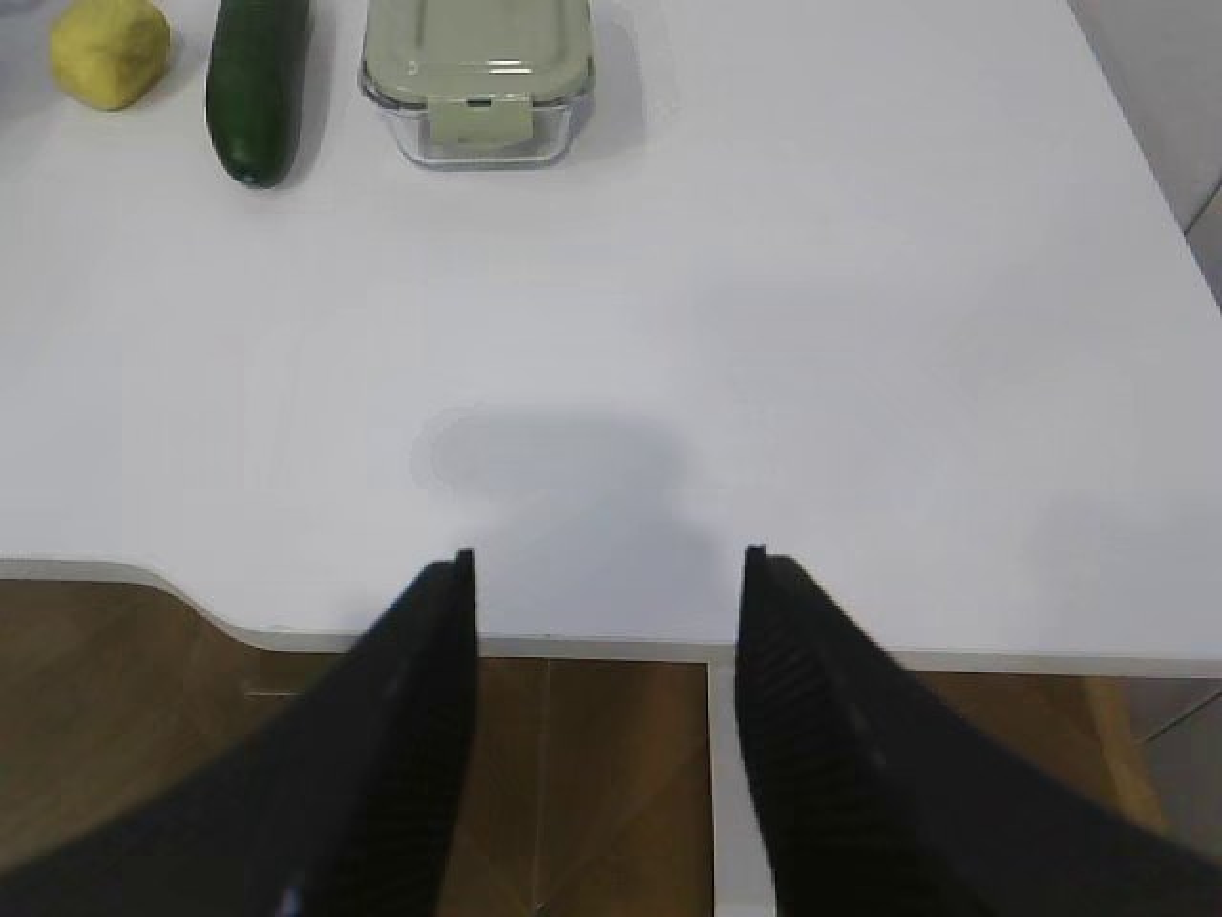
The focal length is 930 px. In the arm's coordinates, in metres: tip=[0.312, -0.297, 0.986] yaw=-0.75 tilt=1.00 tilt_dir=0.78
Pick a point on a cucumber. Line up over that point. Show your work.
Cucumber: pixel (258, 81)
Going straight down, the gripper lands at: (558, 859)
Gap right in the picture ~ -0.144 m
Gap up in the picture ~ 0.337 m
Picture right, in the arm's axes = (cos(yaw), sin(yaw)) = (cos(-0.75), sin(-0.75)) = (0.732, -0.682)
Picture up, in the arm's axes = (-sin(yaw), cos(yaw)) = (0.682, 0.732)
Move = gap right * picture right + gap up * picture up = -0.144 * (0.732, -0.682) + 0.337 * (0.682, 0.732) = (0.124, 0.345) m
New position = tip + move = (0.312, -0.297) + (0.124, 0.345) = (0.436, 0.048) m
Length of the move = sqrt(0.124**2 + 0.345**2) = 0.367 m
Lined up to begin with (within 0.02 m)? 0.367 >= 0.02, so no
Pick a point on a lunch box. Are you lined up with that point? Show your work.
Lunch box: pixel (474, 79)
Going straight down, the gripper lands at: (558, 859)
Gap right in the picture ~ -0.041 m
Gap up in the picture ~ 0.309 m
Picture right, in the arm's axes = (cos(yaw), sin(yaw)) = (cos(-0.75), sin(-0.75)) = (0.732, -0.682)
Picture up, in the arm's axes = (-sin(yaw), cos(yaw)) = (0.682, 0.732)
Move = gap right * picture right + gap up * picture up = -0.041 * (0.732, -0.682) + 0.309 * (0.682, 0.732) = (0.181, 0.254) m
New position = tip + move = (0.312, -0.297) + (0.181, 0.254) = (0.493, -0.043) m
Length of the move = sqrt(0.181**2 + 0.254**2) = 0.312 m
Lined up (within 0.02 m)? 0.312 >= 0.02, so no
